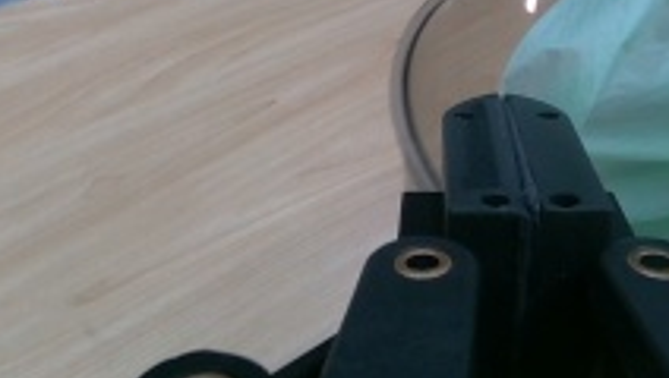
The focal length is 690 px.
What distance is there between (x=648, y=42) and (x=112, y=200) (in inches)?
11.59

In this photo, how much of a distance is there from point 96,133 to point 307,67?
0.125 meters

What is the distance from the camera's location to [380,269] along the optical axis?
74mm

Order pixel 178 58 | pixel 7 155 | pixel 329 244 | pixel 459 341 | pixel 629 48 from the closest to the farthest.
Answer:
pixel 459 341 → pixel 629 48 → pixel 329 244 → pixel 7 155 → pixel 178 58

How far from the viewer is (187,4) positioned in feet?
1.562

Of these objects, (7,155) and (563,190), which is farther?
(7,155)

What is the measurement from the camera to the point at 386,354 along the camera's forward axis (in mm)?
62

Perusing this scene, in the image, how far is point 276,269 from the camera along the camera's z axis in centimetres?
32.3

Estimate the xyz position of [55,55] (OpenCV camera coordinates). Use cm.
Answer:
(-16.7, -8.2, 43.8)

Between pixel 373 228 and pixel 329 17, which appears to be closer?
pixel 373 228

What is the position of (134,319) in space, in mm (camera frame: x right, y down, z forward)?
(-82, 54, 308)

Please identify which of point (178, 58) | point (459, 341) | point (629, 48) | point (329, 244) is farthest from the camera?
point (178, 58)

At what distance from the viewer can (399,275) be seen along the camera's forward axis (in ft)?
0.237

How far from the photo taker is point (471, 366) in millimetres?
62

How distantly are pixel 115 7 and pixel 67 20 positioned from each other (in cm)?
3.0

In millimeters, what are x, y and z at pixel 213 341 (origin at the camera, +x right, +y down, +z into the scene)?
(-48, 62, 299)

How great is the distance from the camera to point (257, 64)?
1.407ft

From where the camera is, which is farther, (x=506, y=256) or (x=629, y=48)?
(x=629, y=48)

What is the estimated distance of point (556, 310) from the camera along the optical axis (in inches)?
3.20

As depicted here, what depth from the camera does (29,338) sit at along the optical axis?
0.304 metres

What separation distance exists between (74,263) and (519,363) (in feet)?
0.922

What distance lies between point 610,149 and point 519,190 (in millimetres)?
44
